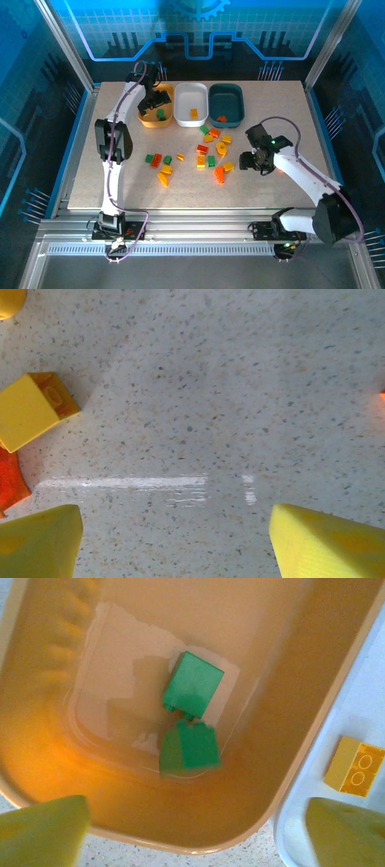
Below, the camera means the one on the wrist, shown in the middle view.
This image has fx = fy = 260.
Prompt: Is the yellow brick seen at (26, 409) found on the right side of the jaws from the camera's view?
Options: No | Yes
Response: No

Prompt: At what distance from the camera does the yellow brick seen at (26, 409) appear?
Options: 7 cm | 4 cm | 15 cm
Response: 15 cm

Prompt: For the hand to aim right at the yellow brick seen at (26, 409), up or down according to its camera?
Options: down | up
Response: up

